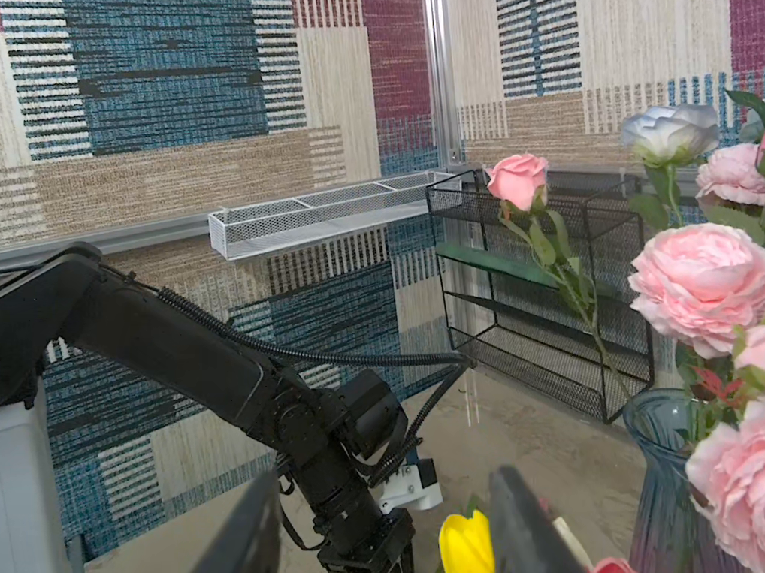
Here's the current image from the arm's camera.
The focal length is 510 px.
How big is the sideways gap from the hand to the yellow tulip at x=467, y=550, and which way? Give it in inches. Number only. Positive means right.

1.4

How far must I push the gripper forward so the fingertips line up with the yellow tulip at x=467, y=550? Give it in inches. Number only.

3.1

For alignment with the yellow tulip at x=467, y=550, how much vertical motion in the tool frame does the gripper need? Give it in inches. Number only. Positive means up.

-5.5

